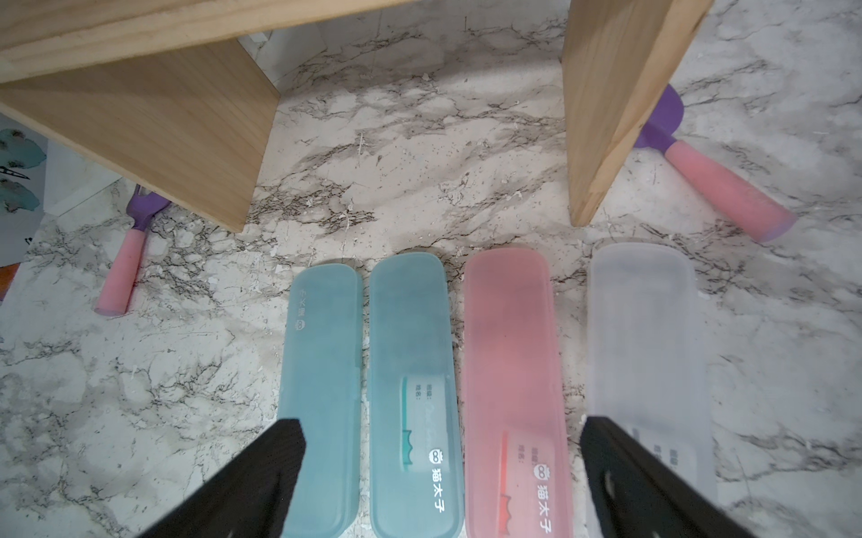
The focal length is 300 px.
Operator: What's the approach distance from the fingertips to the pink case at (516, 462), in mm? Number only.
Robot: 79
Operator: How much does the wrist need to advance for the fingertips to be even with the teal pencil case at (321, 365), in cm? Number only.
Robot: 15.1
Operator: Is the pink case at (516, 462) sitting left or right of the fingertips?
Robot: right
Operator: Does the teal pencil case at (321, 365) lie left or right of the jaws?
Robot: left
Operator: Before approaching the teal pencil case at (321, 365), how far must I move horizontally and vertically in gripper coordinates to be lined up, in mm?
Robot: left: 106, down: 115
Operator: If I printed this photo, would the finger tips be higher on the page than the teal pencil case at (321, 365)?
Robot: no
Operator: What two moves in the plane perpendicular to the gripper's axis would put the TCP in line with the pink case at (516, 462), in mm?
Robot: right: 61, down: 135
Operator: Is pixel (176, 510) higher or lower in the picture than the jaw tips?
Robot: lower
